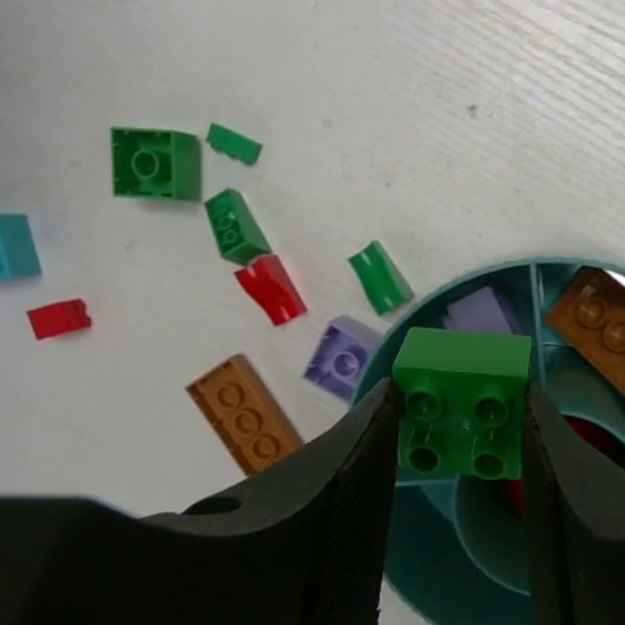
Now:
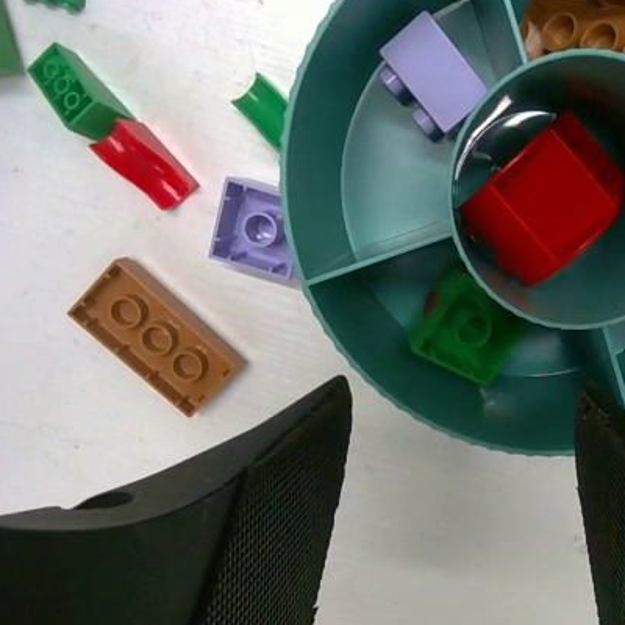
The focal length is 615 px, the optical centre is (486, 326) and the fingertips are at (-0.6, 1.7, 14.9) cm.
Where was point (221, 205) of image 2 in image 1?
[320, 341]
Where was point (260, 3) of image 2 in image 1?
[387, 186]
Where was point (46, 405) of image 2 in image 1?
[152, 447]
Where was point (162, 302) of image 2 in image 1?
[256, 395]
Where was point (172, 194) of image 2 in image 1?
[285, 315]
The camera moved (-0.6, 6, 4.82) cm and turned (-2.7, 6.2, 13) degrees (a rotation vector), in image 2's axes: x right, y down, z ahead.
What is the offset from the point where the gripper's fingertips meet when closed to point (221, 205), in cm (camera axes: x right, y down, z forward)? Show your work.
Match in image 1: (320, 341)
Lens distortion: small
Without the rotation = (320, 341) rotated by (2.7, -6.2, -13) degrees = (252, 358)
Disparity in y = 358 - 205 = 153 px
Pixels from centre = 358 - 326 = 32 px
Depth = (focal length * move down - pixels from centre * move ahead) / disparity = (615 * 6 - 32 * 4.82) / 153 = (3690 - 154.24) / 153 = 3535.76 / 153 = 23.1 cm
Right of the camera ≈ -10.1 cm
Down from the camera ≈ -4.6 cm
Offset = (right, down, depth) - fingertips = (-10.1, -4.6, 23.1) - (-0.6, 1.7, 14.9) = (-9.5, -6.3, 8.2) cm
Between the fingers? no
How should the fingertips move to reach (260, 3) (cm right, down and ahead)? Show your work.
Match in image 1: (387, 186)
Lens distortion: small
Without the rotation = (387, 186) rotated by (2.7, -6.2, -13) degrees = (282, 186)
Disparity in y = 186 - 3 = 183 px
Pixels from centre = 186 - 326 = -140 px
Depth = (focal length * move down - pixels from centre * move ahead) / disparity = (615 * 6 - (-140) * 4.82) / 183 = (3690 - (-674.8)) / 183 = 4364.8 / 183 = 23.9 cm
Right of the camera ≈ -8.9 cm
Down from the camera ≈ -12.8 cm
Offset = (right, down, depth) - fingertips = (-8.9, -12.8, 23.9) - (-0.6, 1.7, 14.9) = (-8.3, -14.5, 9.0) cm
Between the fingers? no
